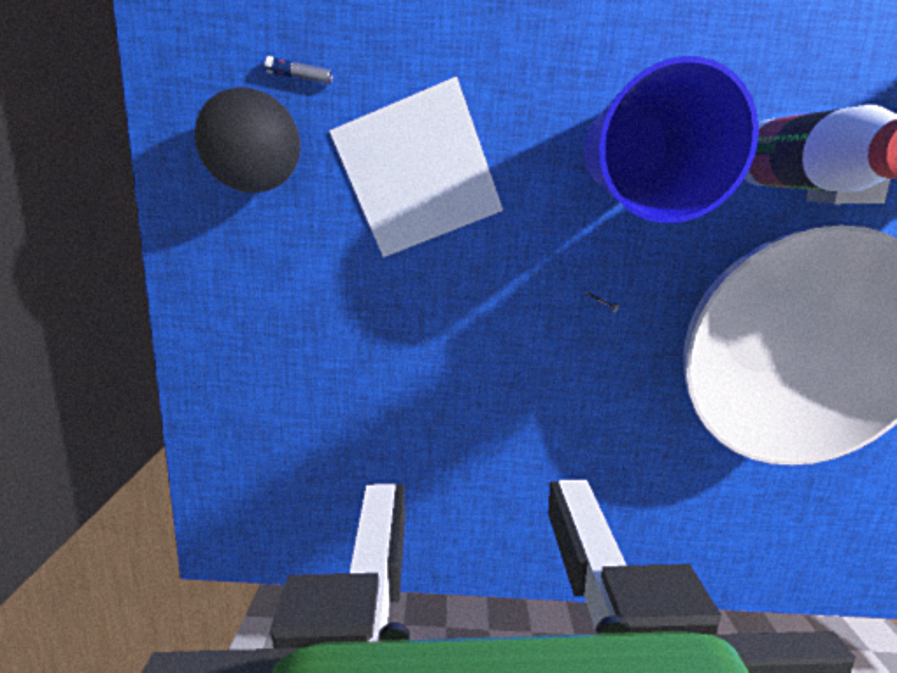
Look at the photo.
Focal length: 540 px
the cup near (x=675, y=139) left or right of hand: right
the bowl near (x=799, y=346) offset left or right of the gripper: 28.4 cm to the right
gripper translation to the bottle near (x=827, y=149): 20.9 cm to the right, 8.2 cm up, 19.5 cm forward
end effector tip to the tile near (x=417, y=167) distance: 30.8 cm
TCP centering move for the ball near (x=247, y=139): 12.3 cm to the left, 8.8 cm up
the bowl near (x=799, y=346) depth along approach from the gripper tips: 28.1 cm
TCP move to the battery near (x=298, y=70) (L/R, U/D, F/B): 10.1 cm to the left, 13.3 cm up, 29.6 cm forward
